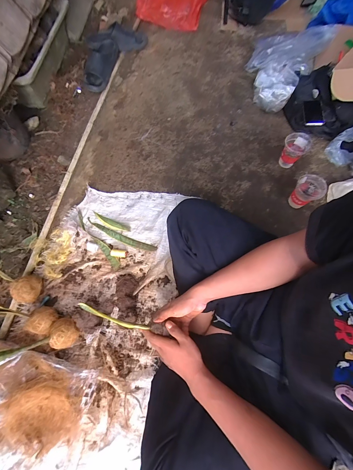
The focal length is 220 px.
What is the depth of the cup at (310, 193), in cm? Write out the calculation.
Opposite edges: (290, 193), (326, 193)
True span ≈ 12.4 cm
Span in the image = 326 − 290 = 36 px
Depth = focal length × true span / span in the image = 220 × 12.4 / 36 = 75.8 cm
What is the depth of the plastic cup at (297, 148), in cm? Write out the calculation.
Opposite edges: (299, 132), (289, 168)
True span ≈ 14.3 cm
Span in the image = √((299 − 289)² + (168 − 132)²) = 37 px
Depth = focal length × true span / span in the image = 220 × 14.3 / 37 = 85.0 cm
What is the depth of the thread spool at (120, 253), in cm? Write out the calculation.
Opposite edges: (110, 251), (127, 255)
True span ≈ 6.1 cm
Span in the image = √((127 − 110)² + (255 − 251)²) = 17 px
Depth = focal length × true span / span in the image = 220 × 6.1 / 17 = 78.9 cm
